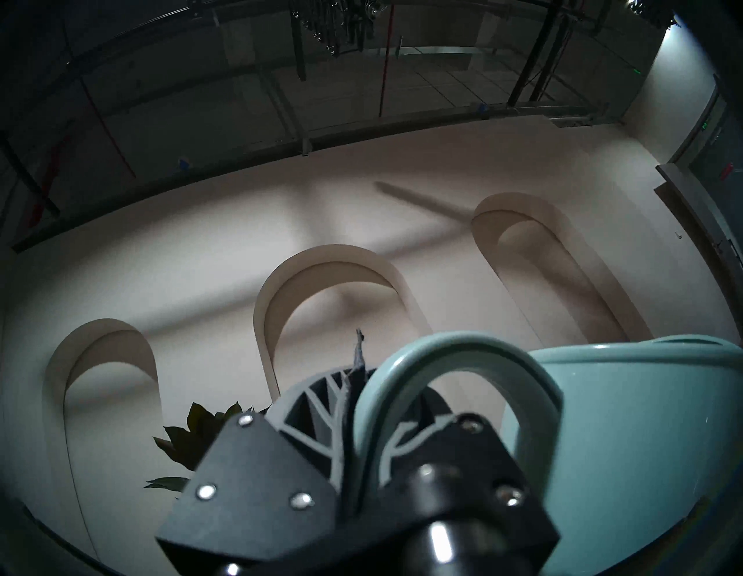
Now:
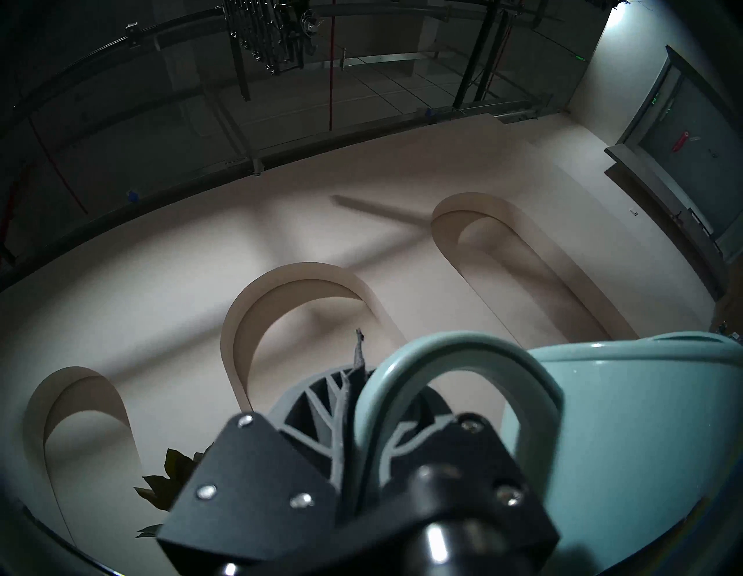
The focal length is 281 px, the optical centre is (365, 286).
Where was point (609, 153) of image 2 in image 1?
[660, 170]
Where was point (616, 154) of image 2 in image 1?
[666, 172]
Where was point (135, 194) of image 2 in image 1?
[186, 162]
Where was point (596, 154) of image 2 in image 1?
[647, 170]
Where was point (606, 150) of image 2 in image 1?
[657, 167]
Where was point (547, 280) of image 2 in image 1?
[584, 292]
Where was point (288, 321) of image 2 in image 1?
[319, 300]
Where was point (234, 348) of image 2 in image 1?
[266, 319]
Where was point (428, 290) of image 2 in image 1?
[461, 286]
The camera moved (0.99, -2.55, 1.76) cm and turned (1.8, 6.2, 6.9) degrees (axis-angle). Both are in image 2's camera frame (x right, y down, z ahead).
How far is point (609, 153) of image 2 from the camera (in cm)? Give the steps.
Match in image 1: (660, 170)
Lens distortion: too large to triangulate
Depth by eye ≈ 266.9 cm
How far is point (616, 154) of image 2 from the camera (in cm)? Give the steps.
Match in image 1: (666, 172)
Lens distortion: too large to triangulate
Depth by eye ≈ 266.3 cm
